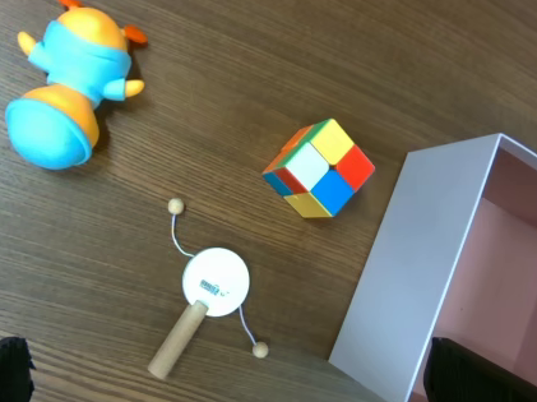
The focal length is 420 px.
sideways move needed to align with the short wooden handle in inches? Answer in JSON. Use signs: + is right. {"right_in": -1.2}
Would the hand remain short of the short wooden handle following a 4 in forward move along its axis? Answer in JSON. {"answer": true}
